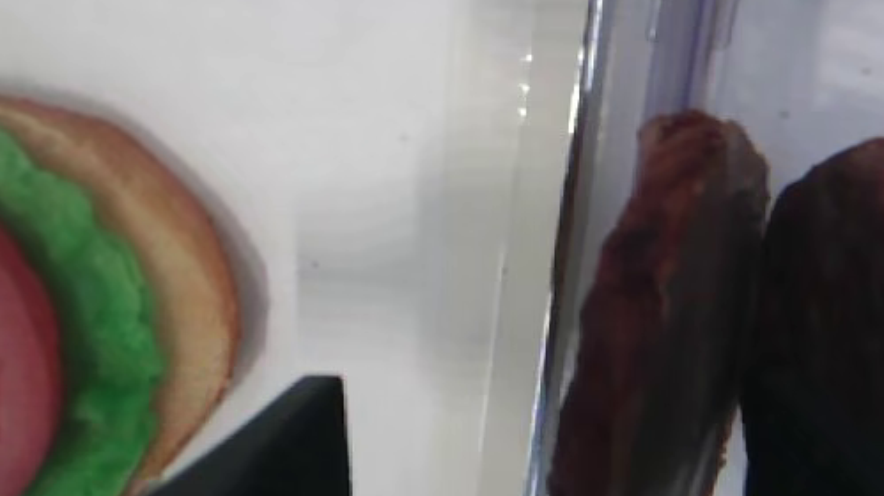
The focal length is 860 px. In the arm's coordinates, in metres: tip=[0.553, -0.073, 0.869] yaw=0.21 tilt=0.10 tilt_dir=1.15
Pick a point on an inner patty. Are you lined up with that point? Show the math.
Inner patty: pixel (663, 457)
Spot straight below the gripper: (546, 422)
Gap right in the image ≈ 0.018 m
Gap up in the image ≈ -0.006 m
Image right, in the arm's axes = (cos(yaw), sin(yaw)) = (cos(0.21), sin(0.21)) = (0.978, 0.208)
Image up, in the arm's axes = (-sin(yaw), cos(yaw)) = (-0.208, 0.978)
Move = gap right × image right + gap up × image up = 0.018 × (0.978, 0.208) + (-0.006) × (-0.208, 0.978) = (0.019, -0.002) m
Target = tip + move = (0.553, -0.073) + (0.019, -0.002) = (0.572, -0.075) m
Distance to move = √(0.019² + (-0.002)²) = 0.019 m
Lined up (within 0.02 m)? 0.019 < 0.02, so yes
